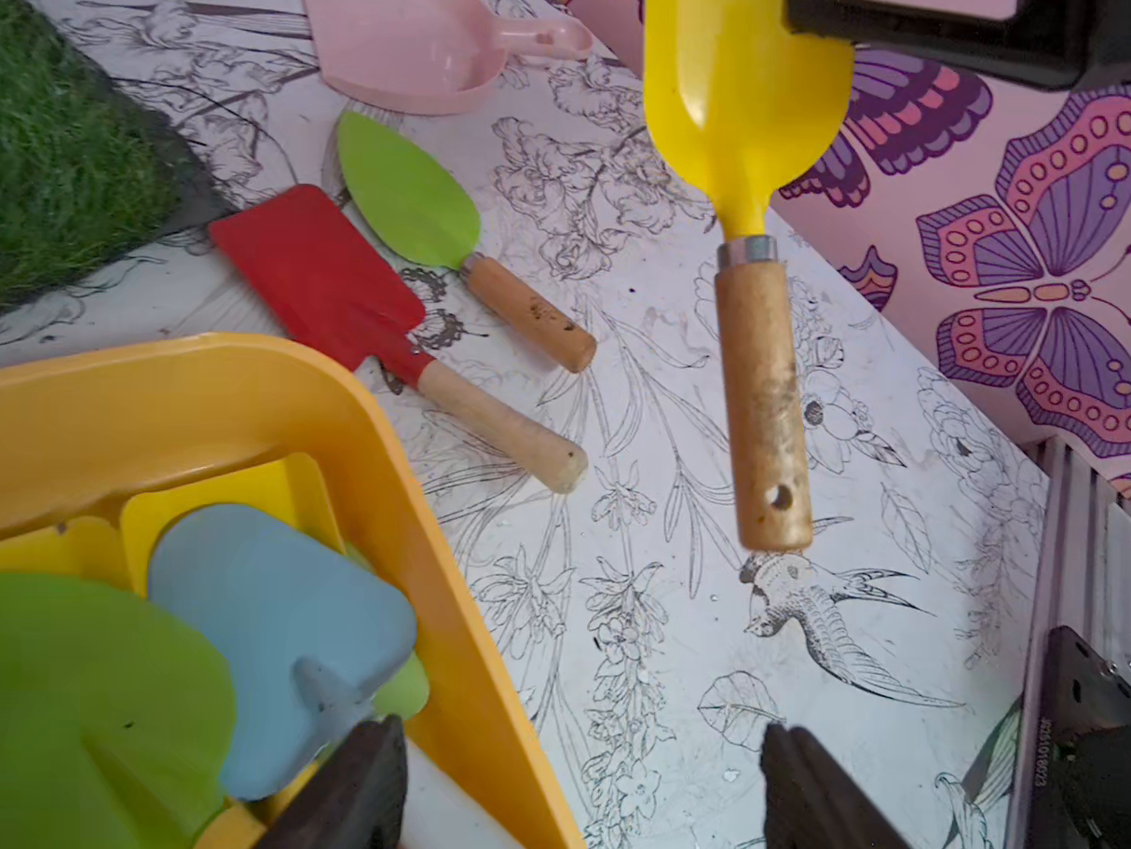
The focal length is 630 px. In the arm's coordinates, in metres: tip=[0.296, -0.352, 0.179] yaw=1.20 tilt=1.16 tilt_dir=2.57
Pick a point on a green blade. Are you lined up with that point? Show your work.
Green blade: pixel (415, 202)
Going straight down, the gripper lands at: (429, 829)
Offset right in the picture ≈ -0.041 m
Offset up in the picture ≈ 0.282 m
Picture right, in the arm's axes = (cos(yaw), sin(yaw)) = (cos(1.20), sin(1.20)) = (0.362, 0.932)
Picture up, in the arm's axes = (-sin(yaw), cos(yaw)) = (-0.932, 0.362)
Move = offset right · picture right + offset up · picture up = -0.041 · (0.362, 0.932) + 0.282 · (-0.932, 0.362) = (-0.278, 0.064) m
New position = tip + move = (0.296, -0.352) + (-0.278, 0.064) = (0.018, -0.288) m
Distance to move = √((-0.278)² + 0.064²) = 0.285 m
Lined up (within 0.02 m)? 0.285 ≥ 0.02, so no
